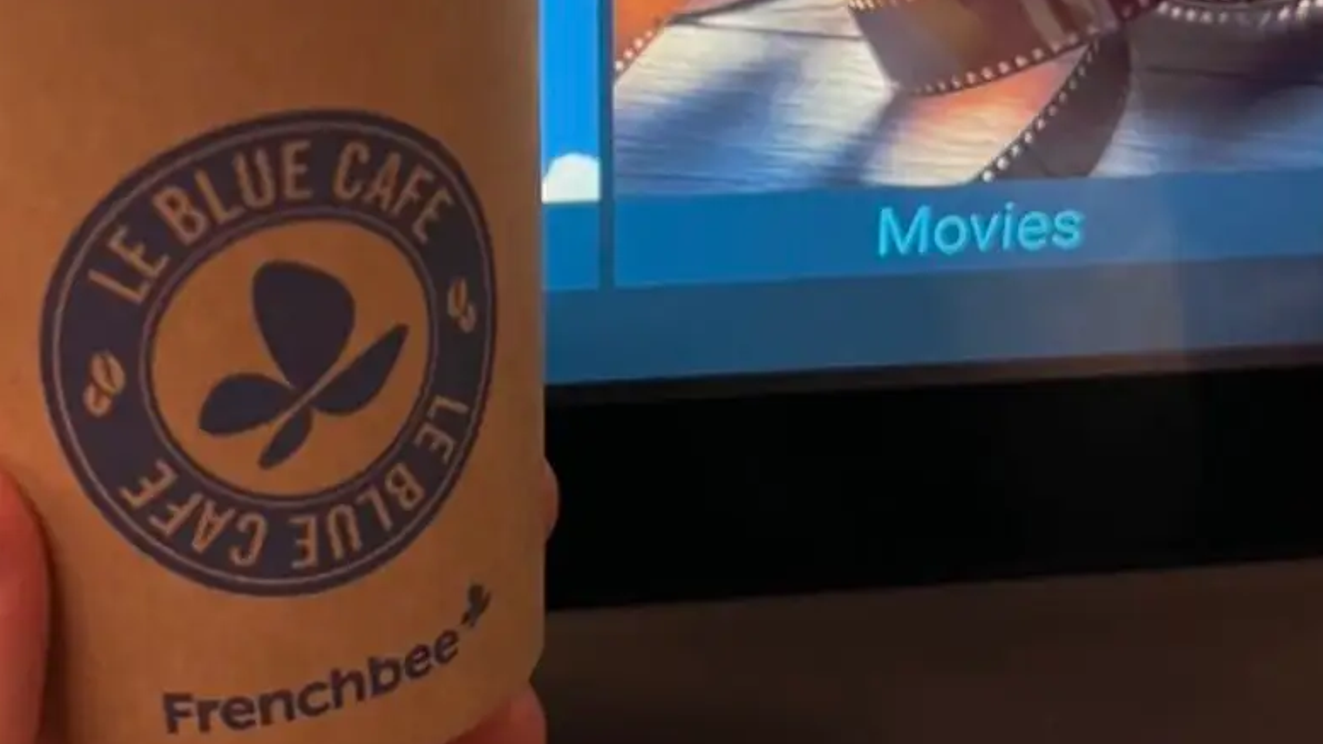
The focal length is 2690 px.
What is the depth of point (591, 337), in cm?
33.5
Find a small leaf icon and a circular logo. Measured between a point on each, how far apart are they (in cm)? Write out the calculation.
Small leaf icon: at (300, 363), depth ~ 23.4 cm
Circular logo: at (276, 349), depth ~ 23.3 cm
Gap across the image ~ 0.2 cm
Depth gap = 23.4 - 23.3 = 0.1 cm
Total distance = sqrt(gap across the image**2 + depth gap**2) = sqrt(0.2**2 + 0.1**2) = 0.2 cm
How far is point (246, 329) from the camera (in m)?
0.232
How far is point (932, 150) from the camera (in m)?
0.330
